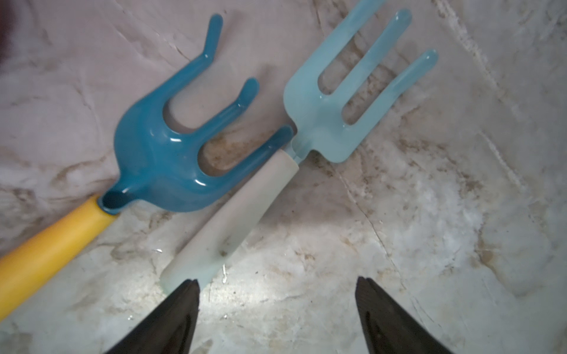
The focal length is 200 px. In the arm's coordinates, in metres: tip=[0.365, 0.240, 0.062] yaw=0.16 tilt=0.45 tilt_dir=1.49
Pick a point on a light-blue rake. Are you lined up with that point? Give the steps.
Light-blue rake: pixel (319, 122)
Where the gripper would land: (272, 250)
Gap right in the image ≈ 0.029 m
Gap up in the image ≈ 0.083 m
Image right, in the arm's axes = (cos(yaw), sin(yaw)) = (cos(0.16), sin(0.16)) = (0.987, 0.159)
Image up, in the arm's axes = (-sin(yaw), cos(yaw)) = (-0.159, 0.987)
Move = gap right × image right + gap up × image up = 0.029 × (0.987, 0.159) + 0.083 × (-0.159, 0.987) = (0.015, 0.087) m
Target = tip + move = (0.365, 0.240) + (0.015, 0.087) = (0.380, 0.327) m
Length of the move = √(0.015² + 0.087²) = 0.088 m
Lined up (within 0.02 m)? 0.088 ≥ 0.02, so no
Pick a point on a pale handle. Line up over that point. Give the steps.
Pale handle: pixel (233, 220)
Where the gripper would land: (272, 250)
Gap right in the image ≈ -0.025 m
Gap up in the image ≈ 0.026 m
Image right, in the arm's axes = (cos(yaw), sin(yaw)) = (cos(0.16), sin(0.16)) = (0.987, 0.159)
Image up, in the arm's axes = (-sin(yaw), cos(yaw)) = (-0.159, 0.987)
Move = gap right × image right + gap up × image up = -0.025 × (0.987, 0.159) + 0.026 × (-0.159, 0.987) = (-0.029, 0.022) m
Target = tip + move = (0.365, 0.240) + (-0.029, 0.022) = (0.336, 0.262) m
Length of the move = √((-0.029)² + 0.022²) = 0.036 m
Lined up to begin with (within 0.02 m)? 0.036 ≥ 0.02, so no
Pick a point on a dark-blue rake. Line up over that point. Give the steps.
Dark-blue rake: pixel (159, 159)
Where the gripper would land: (272, 250)
Gap right in the image ≈ -0.070 m
Gap up in the image ≈ 0.059 m
Image right, in the arm's axes = (cos(yaw), sin(yaw)) = (cos(0.16), sin(0.16)) = (0.987, 0.159)
Image up, in the arm's axes = (-sin(yaw), cos(yaw)) = (-0.159, 0.987)
Move = gap right × image right + gap up × image up = -0.070 × (0.987, 0.159) + 0.059 × (-0.159, 0.987) = (-0.078, 0.047) m
Target = tip + move = (0.365, 0.240) + (-0.078, 0.047) = (0.287, 0.287) m
Length of the move = √((-0.078)² + 0.047²) = 0.091 m
Lined up to begin with (within 0.02 m)? 0.091 ≥ 0.02, so no
